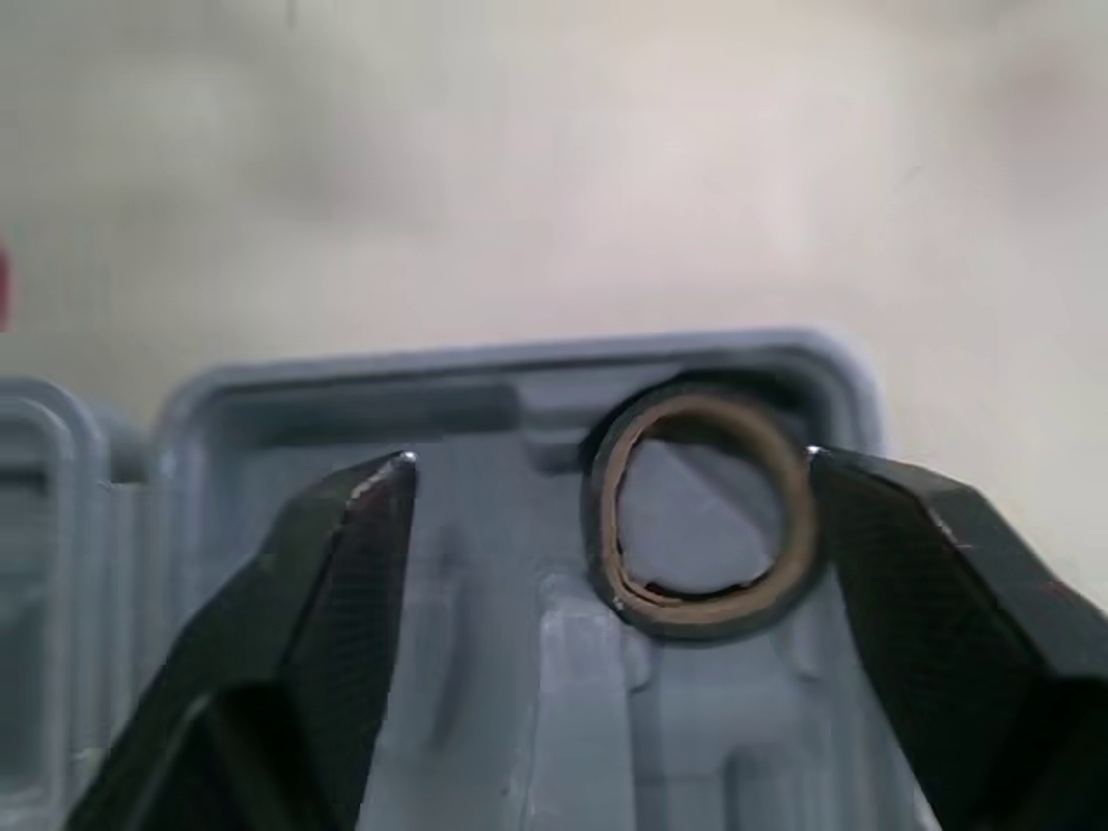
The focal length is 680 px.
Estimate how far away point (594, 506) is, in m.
0.114
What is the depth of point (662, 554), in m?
0.115
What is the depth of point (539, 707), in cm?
11.4
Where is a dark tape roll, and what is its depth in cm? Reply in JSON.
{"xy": [740, 610], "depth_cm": 11.3}
